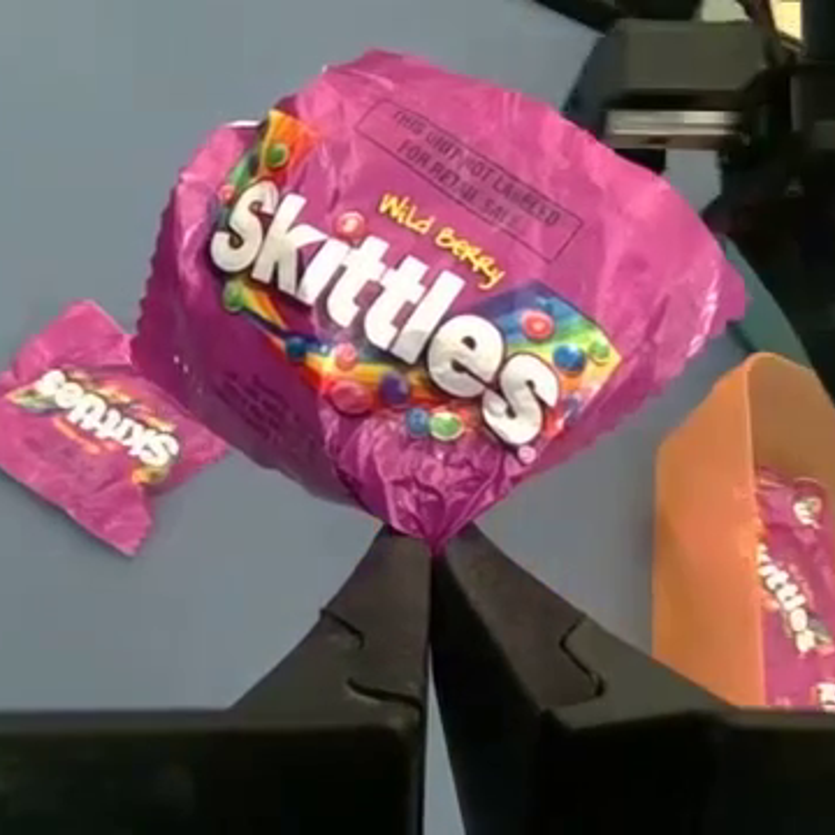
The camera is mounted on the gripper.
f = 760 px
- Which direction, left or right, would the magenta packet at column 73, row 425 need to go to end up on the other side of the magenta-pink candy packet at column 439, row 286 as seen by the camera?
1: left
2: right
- 2
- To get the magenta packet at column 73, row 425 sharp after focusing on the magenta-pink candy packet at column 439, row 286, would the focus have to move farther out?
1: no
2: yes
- 2
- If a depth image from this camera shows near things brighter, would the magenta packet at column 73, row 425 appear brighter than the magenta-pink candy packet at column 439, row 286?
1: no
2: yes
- 1
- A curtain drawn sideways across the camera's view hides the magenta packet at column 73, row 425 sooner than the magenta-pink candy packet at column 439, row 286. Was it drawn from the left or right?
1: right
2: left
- 2
